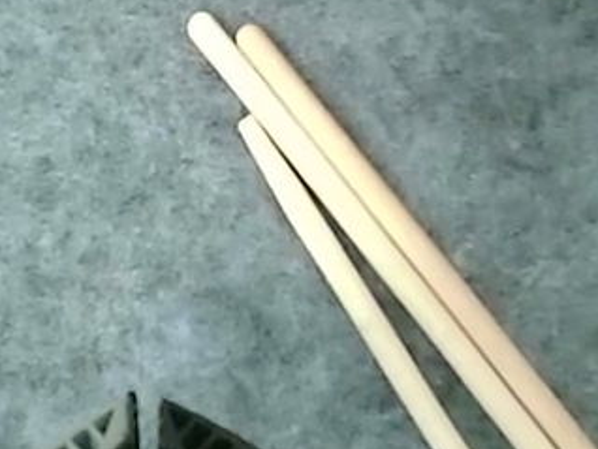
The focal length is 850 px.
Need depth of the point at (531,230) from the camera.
The point at (531,230) is at a depth of 15.8 centimeters.
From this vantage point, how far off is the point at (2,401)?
The distance from the camera to the point at (2,401) is 15.4 centimeters.
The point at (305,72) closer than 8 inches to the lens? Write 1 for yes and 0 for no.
1
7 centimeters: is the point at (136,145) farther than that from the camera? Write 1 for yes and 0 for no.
1
